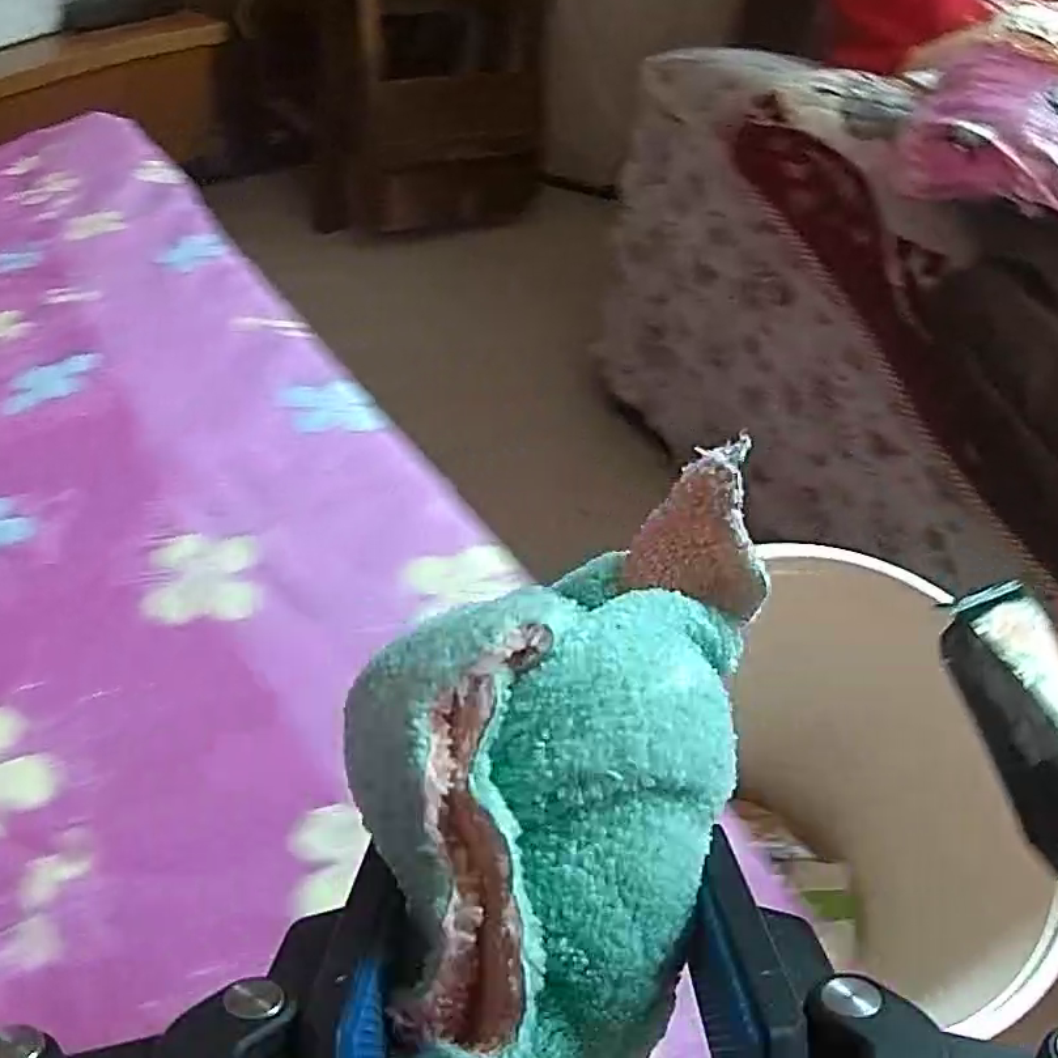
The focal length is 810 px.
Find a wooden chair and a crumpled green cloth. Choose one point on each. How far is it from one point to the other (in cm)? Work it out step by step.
Wooden chair: pixel (412, 8), depth: about 101.5 cm
Crumpled green cloth: pixel (580, 793), depth: about 9.3 cm
Difference in the image plane: about 109.6 cm
Depth difference = 101.5 - 9.3 = 92.2 cm
Distance = sqrt(difference in the image plane^2 + depth difference^2) = sqrt(109.6^2 + 92.2^2) = 143.2 cm
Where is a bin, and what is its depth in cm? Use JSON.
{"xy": [880, 740], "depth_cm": 48.1}
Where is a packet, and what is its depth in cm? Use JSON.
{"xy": [1018, 682], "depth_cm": 17.6}
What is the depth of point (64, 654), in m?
0.215
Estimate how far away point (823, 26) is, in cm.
74.7
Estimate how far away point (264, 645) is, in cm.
22.9
